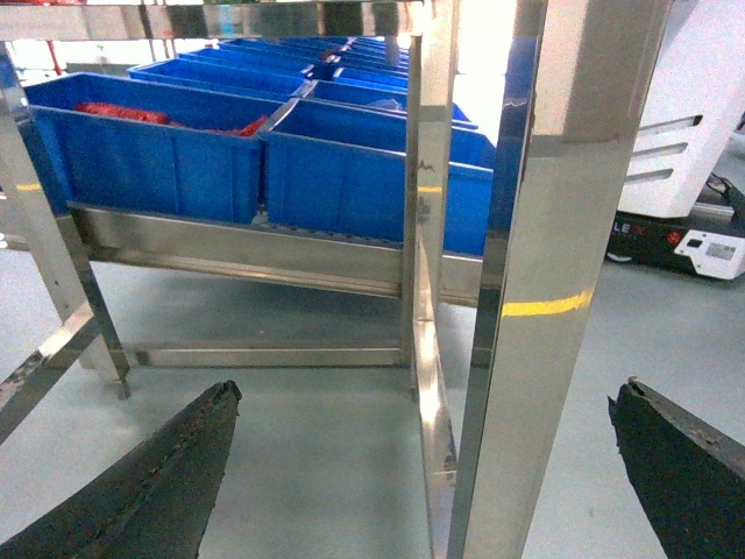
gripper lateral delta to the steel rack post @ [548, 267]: 0.055 metres to the right
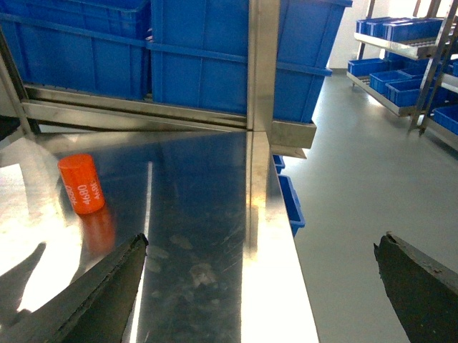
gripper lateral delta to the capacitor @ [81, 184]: 0.236 metres to the left
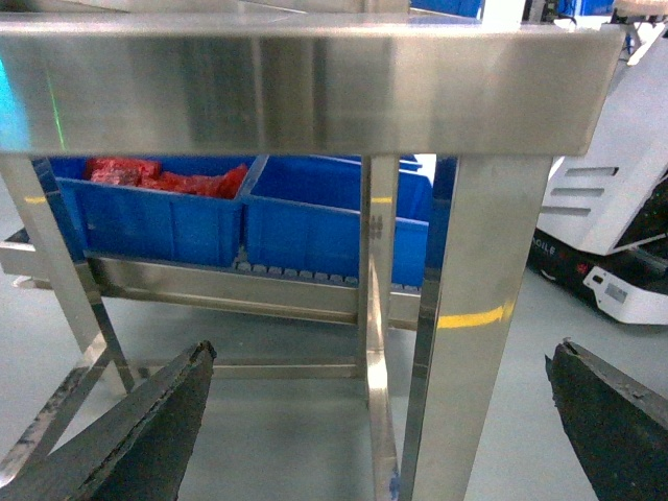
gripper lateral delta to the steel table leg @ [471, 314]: 0.050 metres to the right
